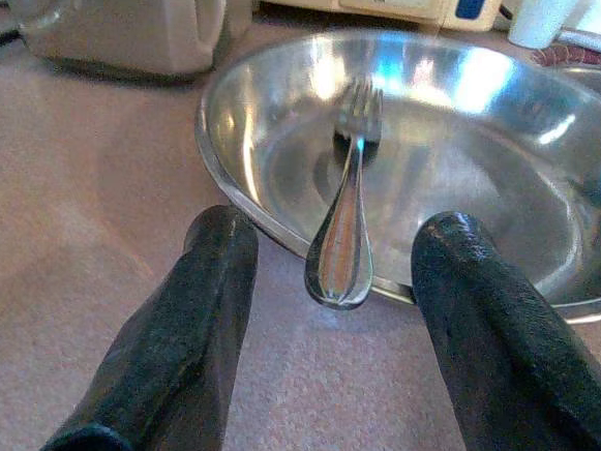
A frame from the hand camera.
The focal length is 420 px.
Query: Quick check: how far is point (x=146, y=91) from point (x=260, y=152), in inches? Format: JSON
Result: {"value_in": 3.7}
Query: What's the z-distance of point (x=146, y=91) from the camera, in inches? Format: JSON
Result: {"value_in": 9.4}
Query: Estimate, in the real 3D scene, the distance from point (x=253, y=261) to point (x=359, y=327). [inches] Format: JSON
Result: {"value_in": 2.0}
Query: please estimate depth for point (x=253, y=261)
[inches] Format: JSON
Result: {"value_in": 4.0}
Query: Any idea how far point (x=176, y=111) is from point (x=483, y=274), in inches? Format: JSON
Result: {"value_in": 7.6}
